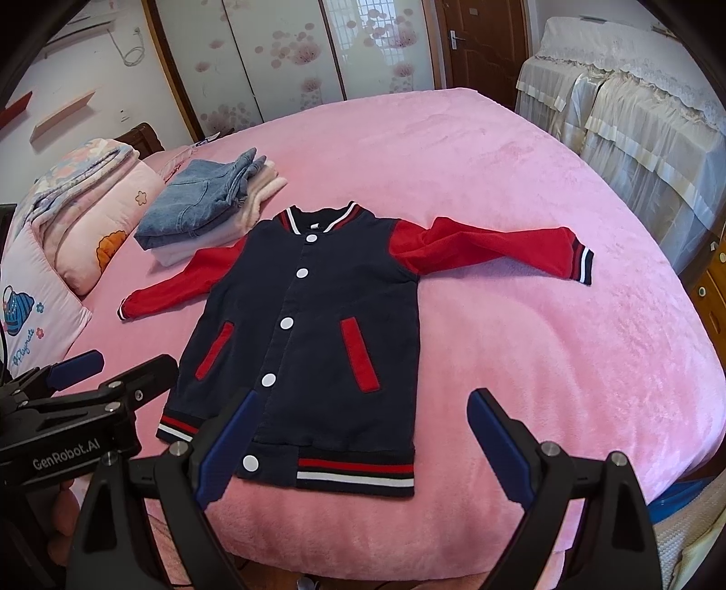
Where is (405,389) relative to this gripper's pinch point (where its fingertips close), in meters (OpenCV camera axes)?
(0.038, 0.036, 0.129)

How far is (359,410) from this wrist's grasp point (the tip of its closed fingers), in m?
0.13

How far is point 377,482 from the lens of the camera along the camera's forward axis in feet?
0.69

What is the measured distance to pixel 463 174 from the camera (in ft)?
1.58

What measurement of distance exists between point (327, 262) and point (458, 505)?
338 mm

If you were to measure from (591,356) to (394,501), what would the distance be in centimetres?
25.9

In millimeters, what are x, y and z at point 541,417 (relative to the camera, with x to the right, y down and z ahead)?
(169, 100, 214)

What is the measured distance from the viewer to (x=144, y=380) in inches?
4.08

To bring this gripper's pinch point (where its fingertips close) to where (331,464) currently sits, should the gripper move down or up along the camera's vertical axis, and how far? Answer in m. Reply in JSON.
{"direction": "down", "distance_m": 0.100}

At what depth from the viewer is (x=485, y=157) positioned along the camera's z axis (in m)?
0.52

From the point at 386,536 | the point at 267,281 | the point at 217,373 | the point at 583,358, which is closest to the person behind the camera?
the point at 386,536

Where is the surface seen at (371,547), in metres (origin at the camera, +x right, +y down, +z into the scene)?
(0.006, 0.205, 0.180)

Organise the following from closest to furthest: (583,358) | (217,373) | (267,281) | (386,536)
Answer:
1. (386,536)
2. (583,358)
3. (217,373)
4. (267,281)

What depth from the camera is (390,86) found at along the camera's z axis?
159.4 centimetres

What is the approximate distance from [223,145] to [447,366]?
1.61 meters

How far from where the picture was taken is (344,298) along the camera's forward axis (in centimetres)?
33.8

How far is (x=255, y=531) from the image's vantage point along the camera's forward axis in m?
0.20

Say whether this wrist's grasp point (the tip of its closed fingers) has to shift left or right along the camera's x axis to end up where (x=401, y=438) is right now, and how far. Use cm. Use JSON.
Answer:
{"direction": "right", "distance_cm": 3.2}

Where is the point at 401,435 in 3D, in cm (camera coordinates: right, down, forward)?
(3.3, 11.0, 23.1)

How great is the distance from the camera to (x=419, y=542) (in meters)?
0.18

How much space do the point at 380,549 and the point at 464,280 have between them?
311 millimetres

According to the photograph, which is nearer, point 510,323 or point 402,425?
point 402,425

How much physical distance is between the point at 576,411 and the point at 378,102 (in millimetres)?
1409

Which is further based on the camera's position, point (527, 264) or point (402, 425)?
point (527, 264)

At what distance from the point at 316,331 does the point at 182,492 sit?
10.35 inches

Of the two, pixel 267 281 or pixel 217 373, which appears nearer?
pixel 217 373

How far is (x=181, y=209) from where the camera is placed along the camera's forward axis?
0.46 meters
